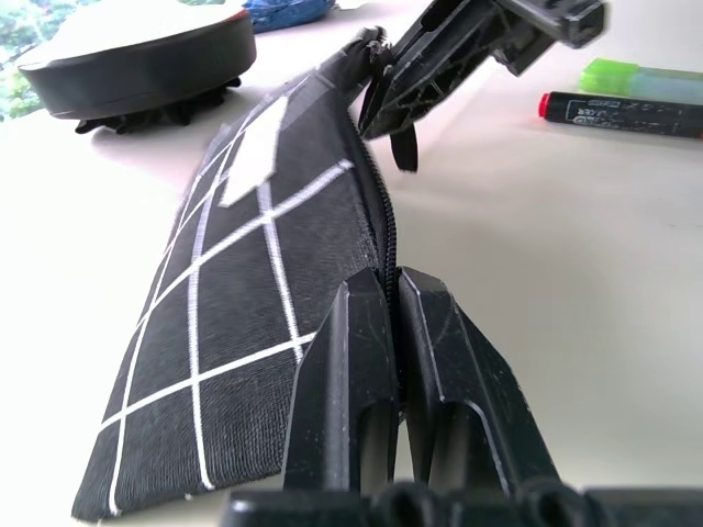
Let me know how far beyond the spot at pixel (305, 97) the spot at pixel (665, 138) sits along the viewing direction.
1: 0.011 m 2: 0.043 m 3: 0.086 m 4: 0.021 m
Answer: 3
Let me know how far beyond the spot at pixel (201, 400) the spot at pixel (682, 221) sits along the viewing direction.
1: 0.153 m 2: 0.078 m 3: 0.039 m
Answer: 2
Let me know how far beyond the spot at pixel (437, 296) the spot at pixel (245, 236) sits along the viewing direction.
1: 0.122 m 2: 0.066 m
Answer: 2
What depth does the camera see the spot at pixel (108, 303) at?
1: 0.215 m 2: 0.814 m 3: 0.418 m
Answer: 1
